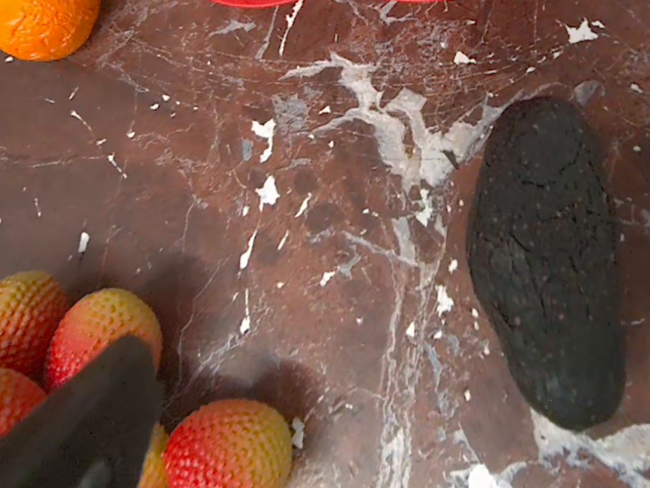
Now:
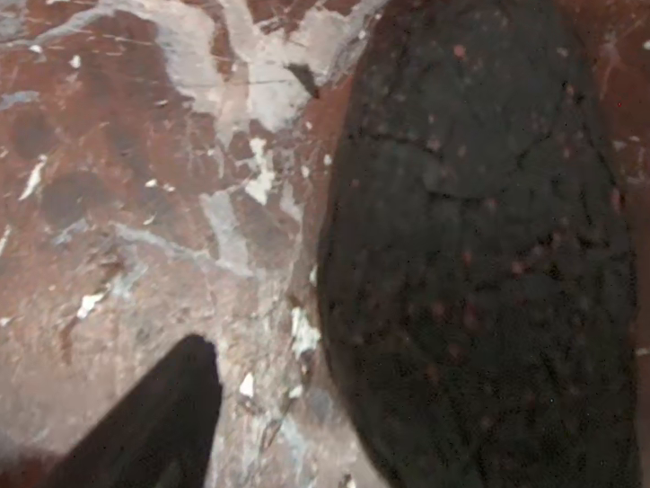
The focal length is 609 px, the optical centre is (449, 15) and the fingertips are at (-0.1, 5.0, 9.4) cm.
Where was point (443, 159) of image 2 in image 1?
[529, 168]
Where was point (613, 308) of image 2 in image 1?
[601, 241]
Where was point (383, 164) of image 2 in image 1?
[503, 171]
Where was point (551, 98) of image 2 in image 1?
[575, 148]
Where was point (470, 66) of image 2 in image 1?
[540, 132]
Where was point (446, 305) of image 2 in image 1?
[529, 224]
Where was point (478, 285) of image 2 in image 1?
[542, 219]
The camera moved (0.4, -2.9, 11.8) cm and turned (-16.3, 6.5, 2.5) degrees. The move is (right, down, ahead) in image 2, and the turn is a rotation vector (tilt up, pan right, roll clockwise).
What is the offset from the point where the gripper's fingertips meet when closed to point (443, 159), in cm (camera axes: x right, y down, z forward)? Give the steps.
In image 1: (529, 168)
Lens distortion: small, but non-square pixels can throw off triangulation
Depth by eye ~ 8.0 cm
Right of the camera = (x - centre x) * depth / focal length = (443 - 449) * 8.0 / 609 = -0.1 cm
Down from the camera = (y - centre y) * depth / focal length = (159 - 15) * 8.0 / 609 = 1.9 cm
Offset = (right, down, depth) - fingertips = (-0.1, 1.9, 8.0) - (-0.1, 5.0, 9.4) = (0.0, -3.1, -1.4) cm
Between the fingers? no
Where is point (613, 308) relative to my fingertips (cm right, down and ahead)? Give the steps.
In image 1: (601, 241)
Lens distortion: small
Corrected for the turn = (601, 241) rotated by (16.3, -6.5, -2.5) degrees = (528, 51)
Shift in y = 51 - 308 = -257 px
Pixels from centre = 51 - 15 = 36 px
Depth = (focal length * move down - pixels from centre * move ahead) / shift = (609 * (-2.9) - 36 * 11.8) / (-257) = (-1766.1 - 424.8) / (-257) = -2190.9 / (-257) = 8.5 cm
Right of the camera ~ 2.3 cm
Down from the camera ~ 3.9 cm
Offset = (right, down, depth) - fingertips = (2.3, 3.9, 8.5) - (-0.1, 5.0, 9.4) = (2.4, -1.1, -0.9) cm
Between the fingers? maybe
